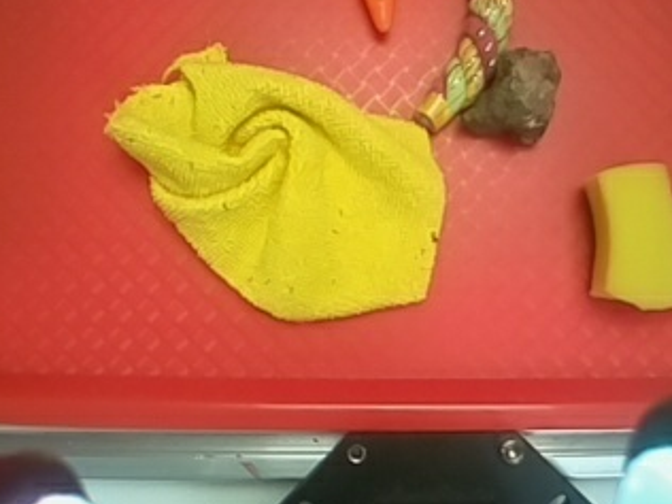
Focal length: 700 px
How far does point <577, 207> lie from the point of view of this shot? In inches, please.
About 11.1 in
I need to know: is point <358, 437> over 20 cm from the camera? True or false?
True
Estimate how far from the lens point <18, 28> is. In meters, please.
About 0.293 m
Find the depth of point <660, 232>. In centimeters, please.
About 25.4 cm
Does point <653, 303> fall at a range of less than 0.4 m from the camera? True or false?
True
